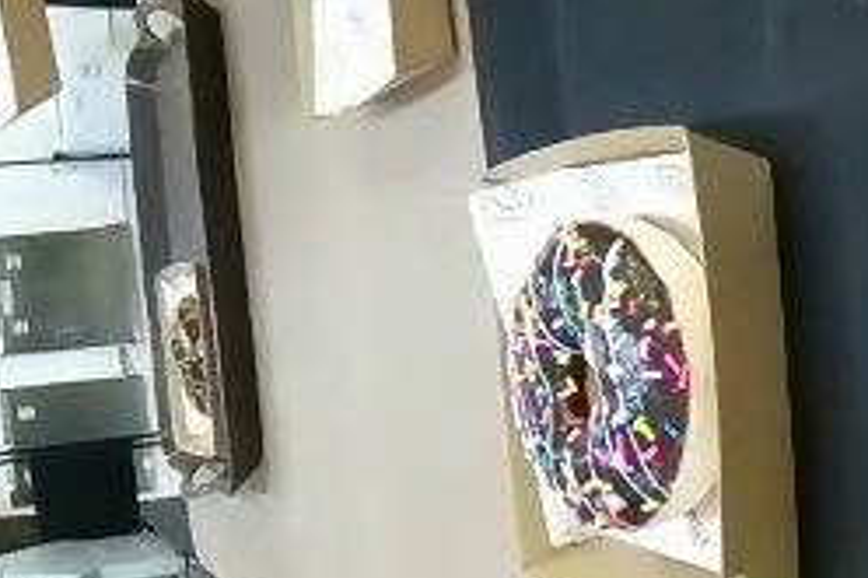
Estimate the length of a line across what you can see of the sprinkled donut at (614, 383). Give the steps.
Actual span ≈ 8.9 cm
Edge pixels: (603, 221), (617, 529)
Span in pixels = √((617 − 603)² + (529 − 221)²) = 308 px
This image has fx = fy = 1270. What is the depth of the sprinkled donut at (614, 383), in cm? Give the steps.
Depth = focal length × actual span / span in pixels = 1270 × 8.9 / 308 = 36.7 cm
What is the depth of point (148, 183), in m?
1.126
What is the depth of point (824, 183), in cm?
31.3
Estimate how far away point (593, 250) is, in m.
0.361
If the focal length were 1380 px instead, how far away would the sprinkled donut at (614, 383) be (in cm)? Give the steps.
Depth = focal length × actual span / span in pixels = 1380 × 8.9 / 308 = 39.9 cm
